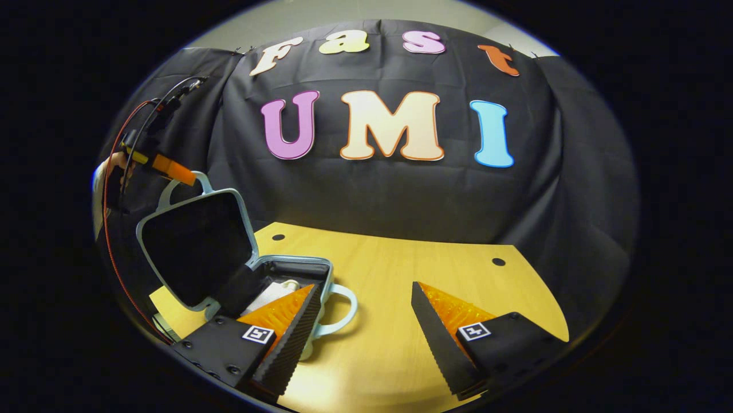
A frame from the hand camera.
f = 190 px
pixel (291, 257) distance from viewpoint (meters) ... 0.442
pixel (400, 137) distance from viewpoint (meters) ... 0.580
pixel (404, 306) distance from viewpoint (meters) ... 0.381
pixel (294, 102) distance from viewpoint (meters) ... 0.572
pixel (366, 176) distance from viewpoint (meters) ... 0.644
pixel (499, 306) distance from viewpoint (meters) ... 0.324
